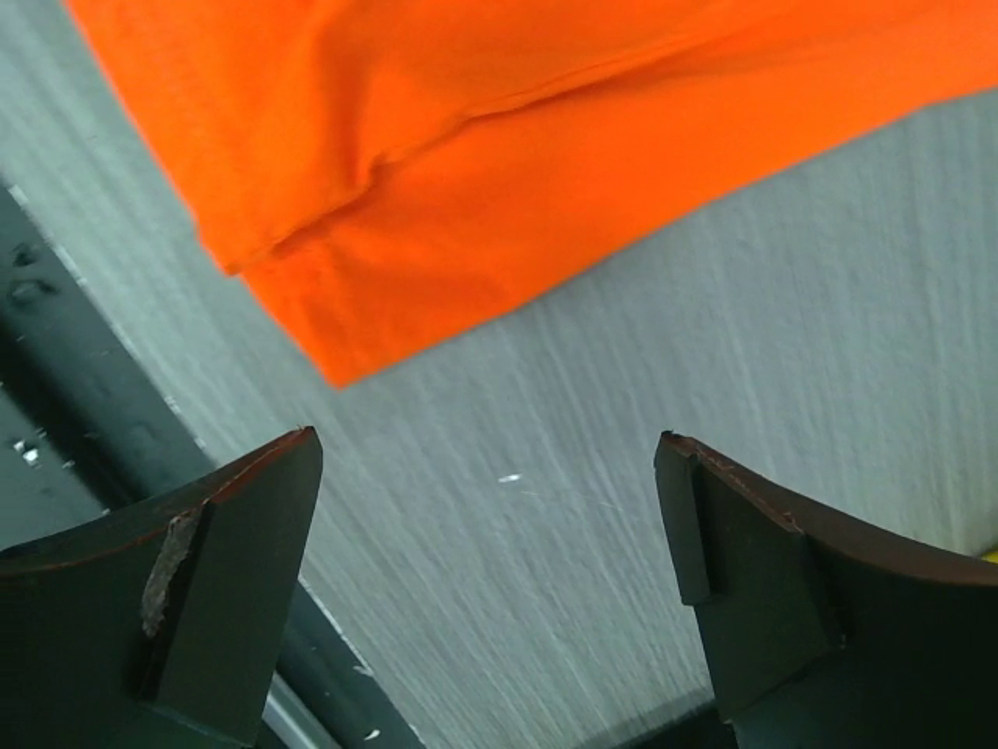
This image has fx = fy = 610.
Question: How far laterally do the gripper fingers have to travel to be aligned with the orange cloth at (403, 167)? I need it in centimetres.
Answer: Should be 2.8 centimetres to the left.

Question: how far is the orange cloth in front of gripper along the direction its pointing
I need it in centimetres.
Answer: Roughly 8.6 centimetres ahead of the tips.

